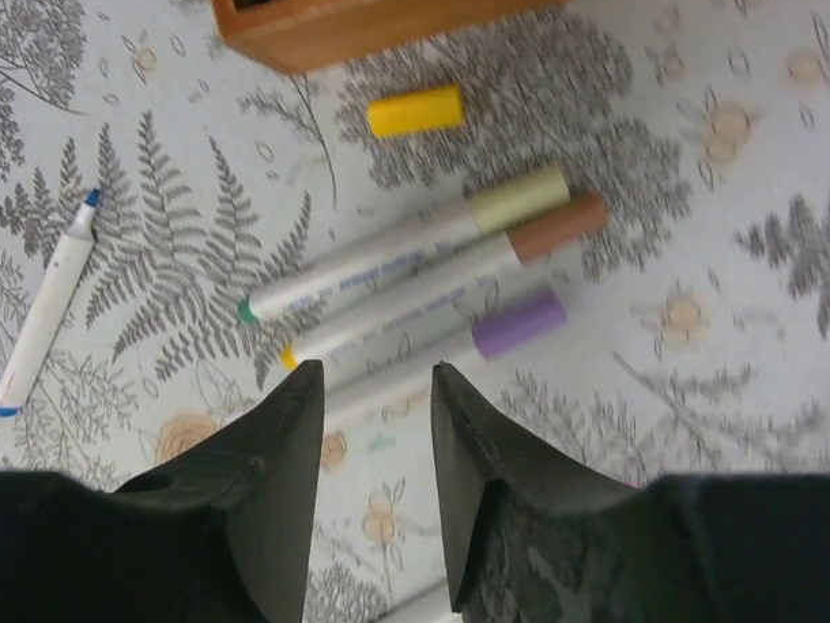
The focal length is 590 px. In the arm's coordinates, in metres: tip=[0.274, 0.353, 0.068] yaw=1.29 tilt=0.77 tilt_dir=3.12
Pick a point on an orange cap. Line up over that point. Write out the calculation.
Orange cap: at (572, 221)
Going straight down, the gripper lands at: (423, 325)
Offset right in the picture: about 0.048 m
Offset up in the picture: about 0.038 m
Picture right, in the arm's axes = (cos(yaw), sin(yaw)) = (cos(1.29), sin(1.29)) = (0.277, 0.961)
Picture up, in the arm's axes = (-sin(yaw), cos(yaw)) = (-0.961, 0.277)
Move = offset right * picture right + offset up * picture up = 0.048 * (0.277, 0.961) + 0.038 * (-0.961, 0.277) = (-0.023, 0.057) m
Target = tip + move = (0.274, 0.353) + (-0.023, 0.057) = (0.251, 0.410) m
Distance to move = sqrt((-0.023)^2 + 0.057^2) = 0.061 m
Lined up already (within 0.02 m)? 0.061 >= 0.02, so no
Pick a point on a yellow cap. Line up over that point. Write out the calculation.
Yellow cap: at (427, 109)
Going straight down, the gripper lands at: (423, 325)
Offset right in the picture: about 0.003 m
Offset up in the picture: about 0.074 m
Picture right, in the arm's axes = (cos(yaw), sin(yaw)) = (cos(1.29), sin(1.29)) = (0.277, 0.961)
Picture up, in the arm's axes = (-sin(yaw), cos(yaw)) = (-0.961, 0.277)
Move = offset right * picture right + offset up * picture up = 0.003 * (0.277, 0.961) + 0.074 * (-0.961, 0.277) = (-0.070, 0.023) m
Target = tip + move = (0.274, 0.353) + (-0.070, 0.023) = (0.204, 0.376) m
Distance to move = sqrt((-0.070)^2 + 0.023^2) = 0.074 m
Lined up already (within 0.02 m)? 0.074 >= 0.02, so no
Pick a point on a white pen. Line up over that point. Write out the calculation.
White pen: at (71, 252)
Going straight down, the gripper lands at: (423, 325)
Offset right in the picture: about -0.140 m
Offset up in the picture: about 0.026 m
Picture right, in the arm's axes = (cos(yaw), sin(yaw)) = (cos(1.29), sin(1.29)) = (0.277, 0.961)
Picture up, in the arm's axes = (-sin(yaw), cos(yaw)) = (-0.961, 0.277)
Move = offset right * picture right + offset up * picture up = -0.140 * (0.277, 0.961) + 0.026 * (-0.961, 0.277) = (-0.064, -0.127) m
Target = tip + move = (0.274, 0.353) + (-0.064, -0.127) = (0.210, 0.226) m
Distance to move = sqrt((-0.064)^2 + (-0.127)^2) = 0.142 m
Lined up already (within 0.02 m)? 0.142 >= 0.02, so no
